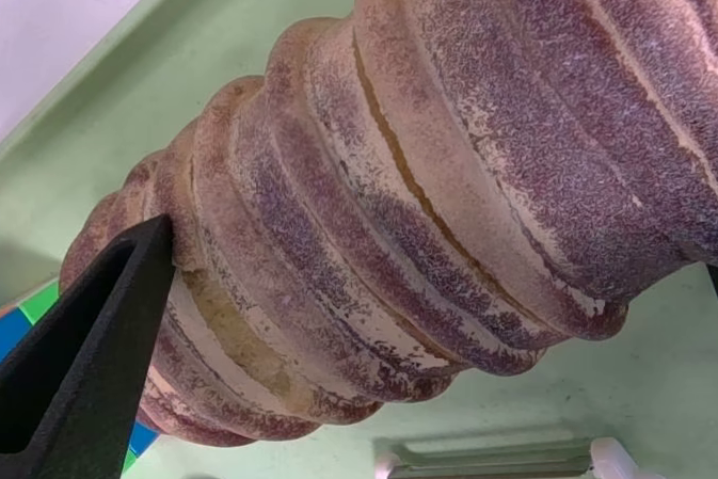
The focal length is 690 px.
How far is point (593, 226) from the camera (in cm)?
8.1
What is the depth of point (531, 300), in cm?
8.9
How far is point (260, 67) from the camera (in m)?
0.145
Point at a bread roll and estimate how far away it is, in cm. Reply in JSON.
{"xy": [460, 155], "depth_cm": 8.2}
